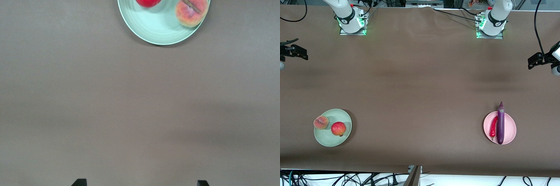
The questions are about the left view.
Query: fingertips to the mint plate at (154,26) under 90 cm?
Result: Yes
